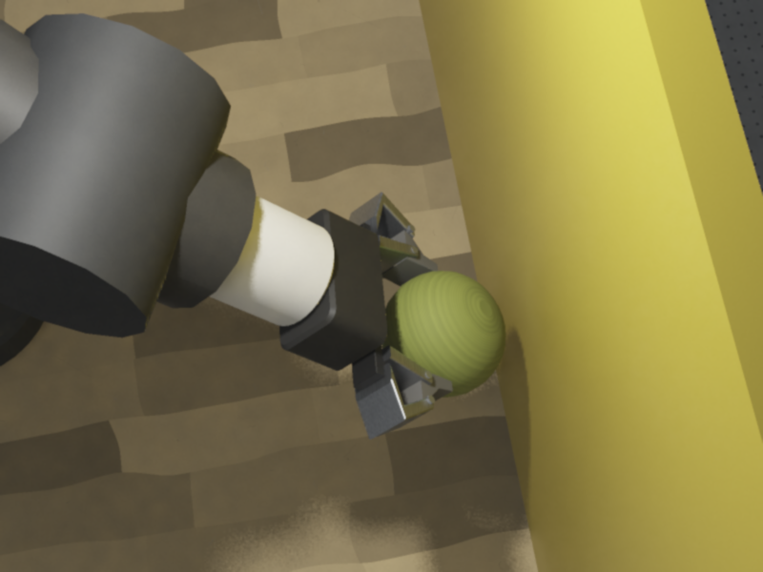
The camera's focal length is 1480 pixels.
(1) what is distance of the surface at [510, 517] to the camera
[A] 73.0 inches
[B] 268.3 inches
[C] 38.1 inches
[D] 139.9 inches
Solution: C
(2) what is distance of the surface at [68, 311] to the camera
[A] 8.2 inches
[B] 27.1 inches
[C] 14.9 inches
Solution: B
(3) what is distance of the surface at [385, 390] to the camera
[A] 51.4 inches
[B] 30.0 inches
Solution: B
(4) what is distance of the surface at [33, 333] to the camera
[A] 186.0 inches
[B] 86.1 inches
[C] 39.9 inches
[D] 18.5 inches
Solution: C
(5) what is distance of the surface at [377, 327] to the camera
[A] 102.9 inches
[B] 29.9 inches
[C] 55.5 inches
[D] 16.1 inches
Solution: B
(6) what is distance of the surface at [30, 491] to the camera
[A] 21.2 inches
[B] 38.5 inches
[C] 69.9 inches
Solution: B
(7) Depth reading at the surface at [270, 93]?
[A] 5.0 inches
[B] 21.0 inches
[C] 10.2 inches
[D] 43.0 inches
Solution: D
